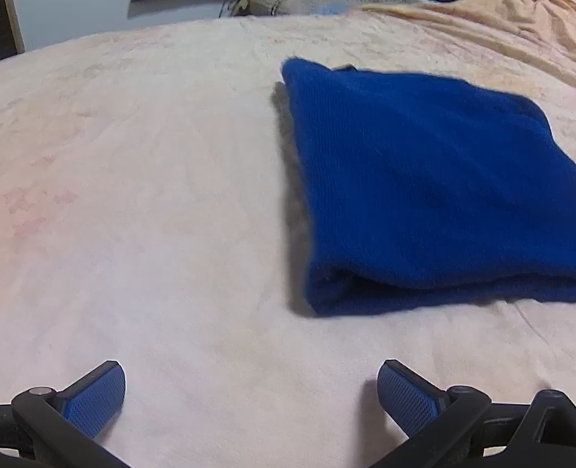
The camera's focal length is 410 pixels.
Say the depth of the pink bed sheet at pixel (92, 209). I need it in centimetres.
Approximately 24.5 centimetres.
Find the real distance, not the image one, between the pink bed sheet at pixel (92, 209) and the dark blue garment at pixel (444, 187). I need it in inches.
Approximately 8.4 inches.
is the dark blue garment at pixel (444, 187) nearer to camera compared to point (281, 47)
Yep.
